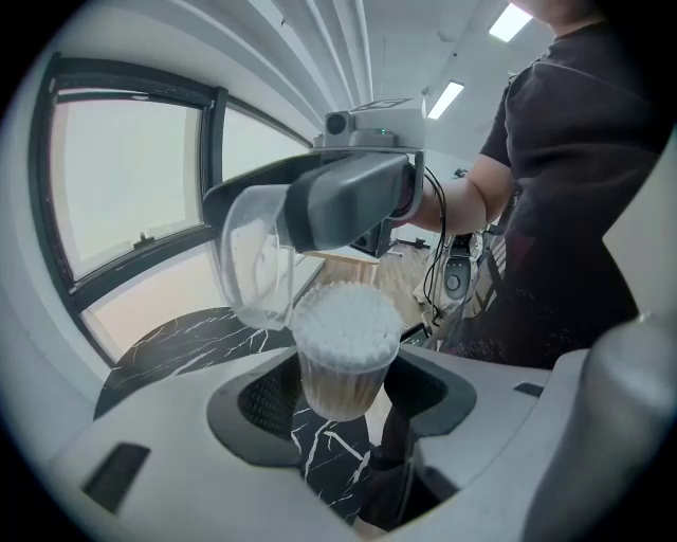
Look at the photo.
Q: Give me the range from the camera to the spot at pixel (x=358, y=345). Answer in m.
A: Around 0.072 m.
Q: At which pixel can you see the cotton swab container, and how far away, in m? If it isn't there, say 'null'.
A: (x=341, y=365), 0.069 m
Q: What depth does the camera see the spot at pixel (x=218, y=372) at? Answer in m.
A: Depth: 0.062 m.
